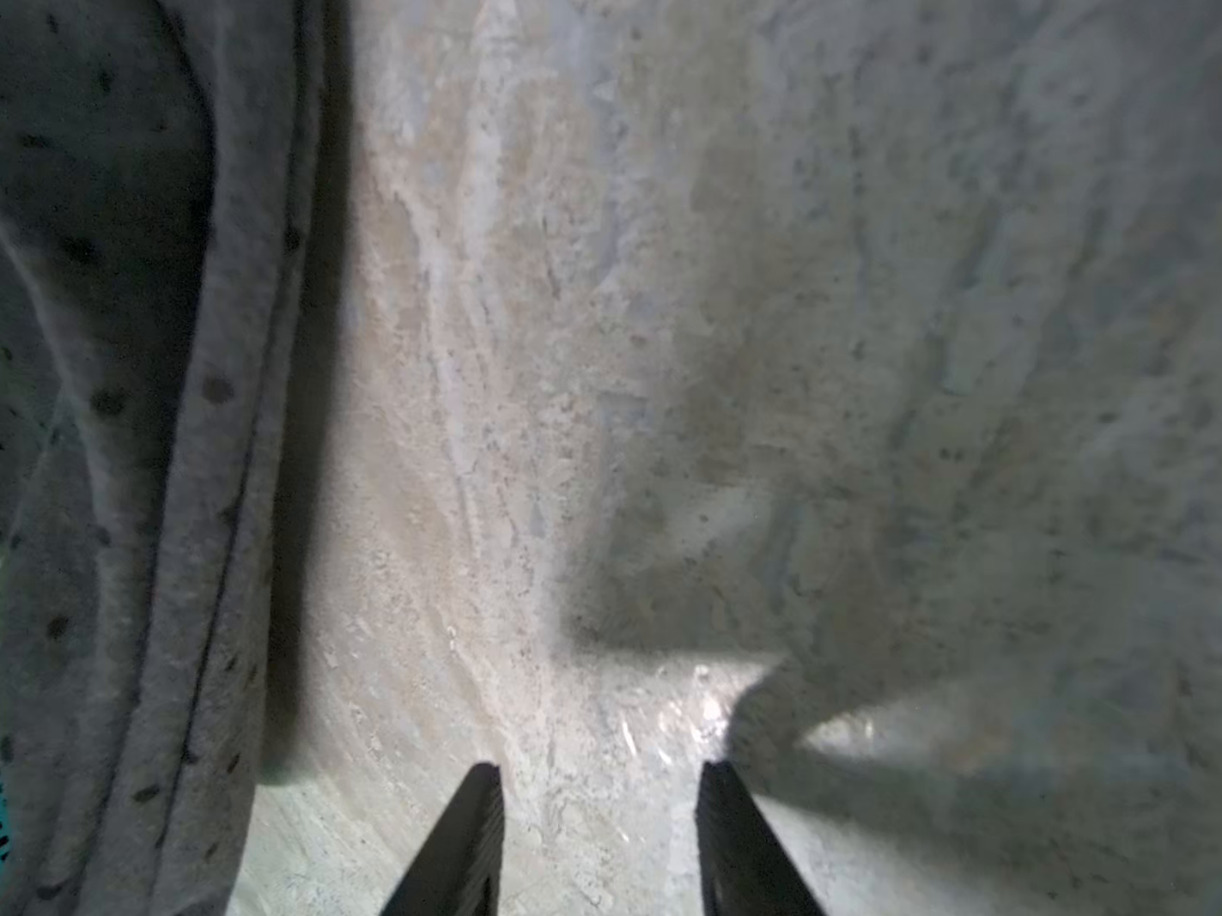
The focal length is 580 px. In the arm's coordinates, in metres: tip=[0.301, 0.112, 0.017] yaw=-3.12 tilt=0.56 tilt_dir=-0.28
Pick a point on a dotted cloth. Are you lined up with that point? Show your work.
Dotted cloth: at (76, 108)
Going straight down, the gripper lands at: (622, 743)
Offset right in the picture: about -0.104 m
Offset up in the picture: about 0.104 m
Picture right, in the arm's axes = (cos(yaw), sin(yaw)) = (cos(-3.12), sin(-3.12)) = (-1.000, -0.022)
Picture up, in the arm's axes = (-sin(yaw), cos(yaw)) = (0.022, -1.000)
Move = offset right * picture right + offset up * picture up = -0.104 * (-1.000, -0.022) + 0.104 * (0.022, -1.000) = (0.106, -0.102) m
Goal = tip + move = (0.301, 0.112) + (0.106, -0.102) = (0.407, 0.010) m
Length of the move = sqrt(0.106^2 + (-0.102)^2) = 0.147 m
Lined up (within 0.02 m)? 0.147 >= 0.02, so no
